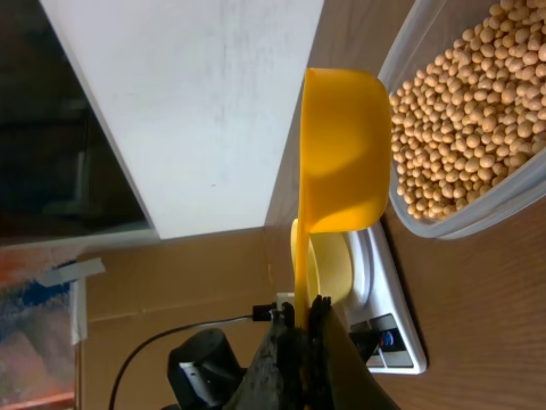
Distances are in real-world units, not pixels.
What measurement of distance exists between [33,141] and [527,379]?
147.5 cm

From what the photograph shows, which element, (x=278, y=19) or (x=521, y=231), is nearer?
(x=521, y=231)

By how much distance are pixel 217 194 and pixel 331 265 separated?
65.2 cm

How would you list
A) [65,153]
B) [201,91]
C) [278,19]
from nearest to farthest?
[278,19] < [201,91] < [65,153]

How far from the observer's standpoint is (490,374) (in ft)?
0.887

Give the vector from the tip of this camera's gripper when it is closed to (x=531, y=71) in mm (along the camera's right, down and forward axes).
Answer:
(119, -98, 73)

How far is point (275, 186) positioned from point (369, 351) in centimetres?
63.8

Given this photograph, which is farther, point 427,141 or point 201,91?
point 201,91

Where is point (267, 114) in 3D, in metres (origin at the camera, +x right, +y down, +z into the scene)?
(-0.009, -0.179, 0.732)

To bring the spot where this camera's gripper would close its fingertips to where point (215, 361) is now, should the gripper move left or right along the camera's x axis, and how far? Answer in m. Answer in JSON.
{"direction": "left", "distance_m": 0.064}

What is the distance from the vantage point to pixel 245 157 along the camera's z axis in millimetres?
863

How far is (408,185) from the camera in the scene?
0.230m

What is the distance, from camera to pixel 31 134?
1.293 meters

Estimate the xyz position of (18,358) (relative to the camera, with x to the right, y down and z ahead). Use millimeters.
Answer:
(-716, 432, 1078)

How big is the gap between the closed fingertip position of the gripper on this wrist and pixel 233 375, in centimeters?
33.8

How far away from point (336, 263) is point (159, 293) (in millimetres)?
897

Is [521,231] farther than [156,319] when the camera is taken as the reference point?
No

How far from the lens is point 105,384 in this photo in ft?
3.514

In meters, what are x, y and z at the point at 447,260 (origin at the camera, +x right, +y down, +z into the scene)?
(0.150, 0.047, 0.308)

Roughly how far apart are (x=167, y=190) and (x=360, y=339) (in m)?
0.681

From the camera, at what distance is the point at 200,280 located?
1200mm

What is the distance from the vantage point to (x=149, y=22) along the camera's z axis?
0.513 meters

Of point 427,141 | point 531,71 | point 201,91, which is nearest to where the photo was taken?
point 531,71

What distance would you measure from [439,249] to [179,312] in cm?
99.0

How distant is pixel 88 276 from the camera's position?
46.14 inches

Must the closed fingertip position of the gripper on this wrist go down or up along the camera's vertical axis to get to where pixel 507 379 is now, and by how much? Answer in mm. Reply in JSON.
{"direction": "down", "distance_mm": 91}

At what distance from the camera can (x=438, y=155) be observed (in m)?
0.212
